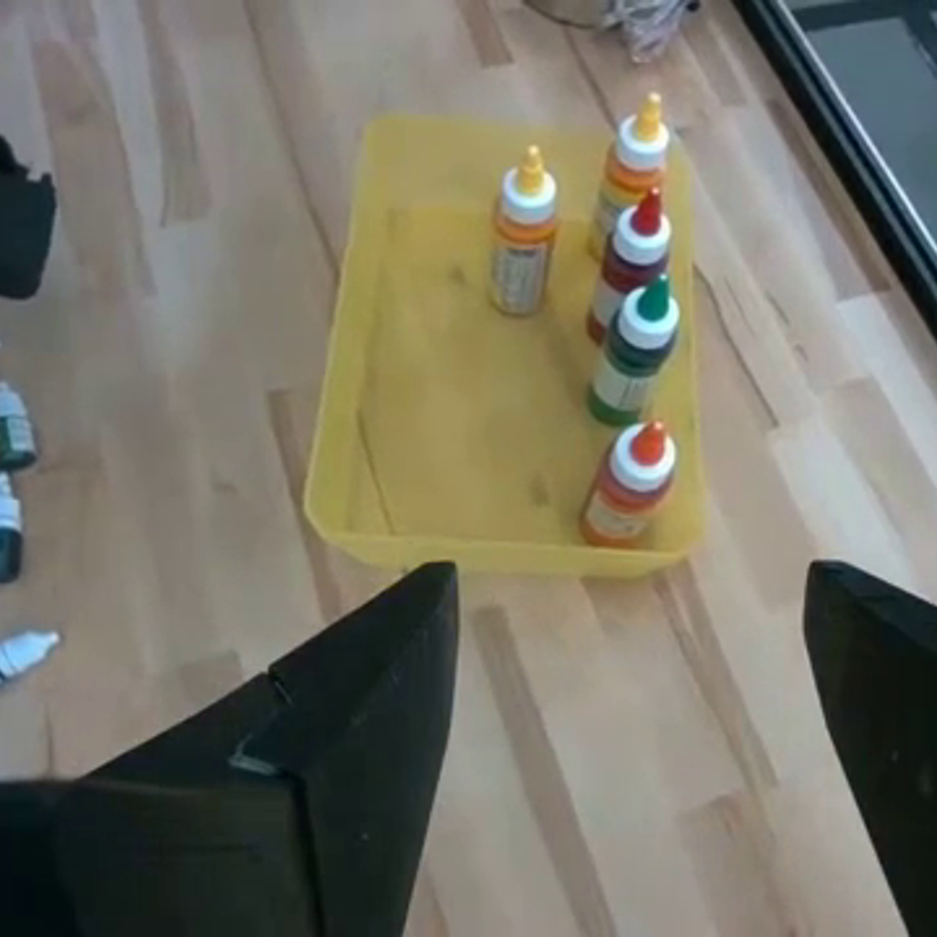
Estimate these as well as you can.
- In the camera's view, which way would the orange bottle @ <527, 209> need to slide to line up with the tiny vial @ <6, 659>: left or right?
- left
- If the orange bottle @ <527, 209> tows the tiny vial @ <6, 659> behind it, which way is the pair heading in the image, left or right?
- right
